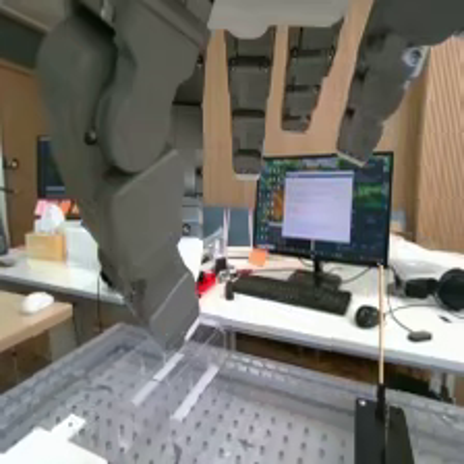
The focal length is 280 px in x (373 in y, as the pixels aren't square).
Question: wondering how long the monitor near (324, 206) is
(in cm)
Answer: I'd say 52.3 centimeters.

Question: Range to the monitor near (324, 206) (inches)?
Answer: Its depth is about 44.5 inches.

